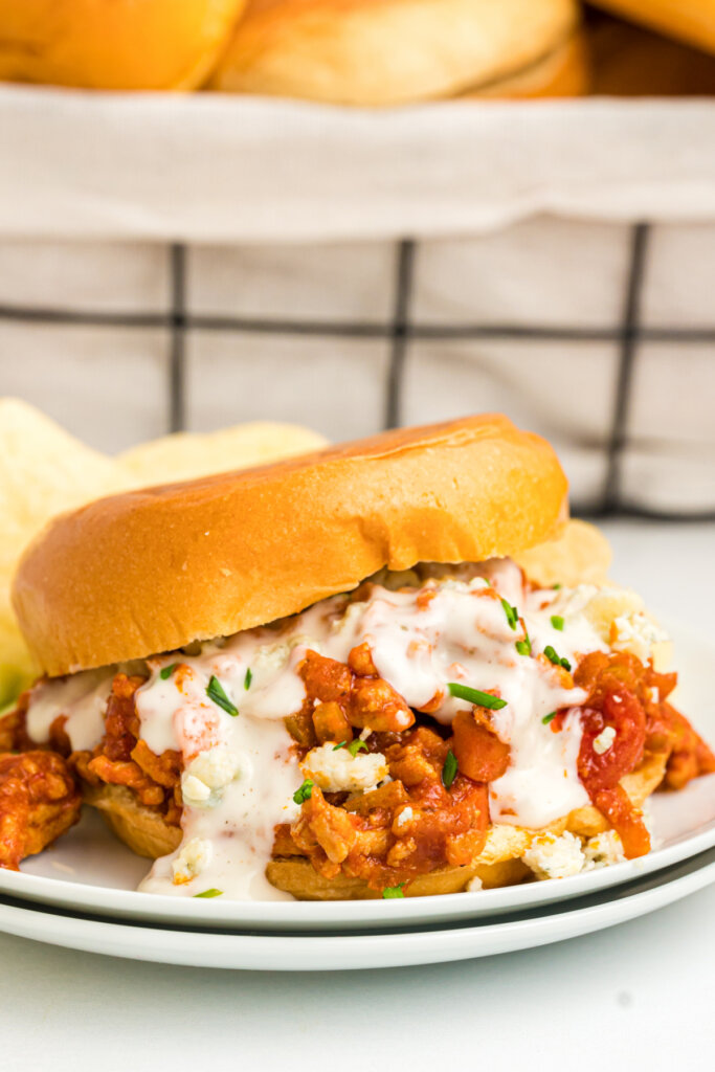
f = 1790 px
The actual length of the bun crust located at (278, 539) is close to 10.0 centimetres.
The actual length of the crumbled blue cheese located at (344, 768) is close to 1.5 centimetres.
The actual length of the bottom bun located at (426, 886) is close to 9.1 centimetres.
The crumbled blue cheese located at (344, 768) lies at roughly 30.7 centimetres from the camera.
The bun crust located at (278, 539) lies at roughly 31.3 centimetres from the camera.
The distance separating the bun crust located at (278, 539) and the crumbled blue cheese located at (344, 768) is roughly 4.1 centimetres.
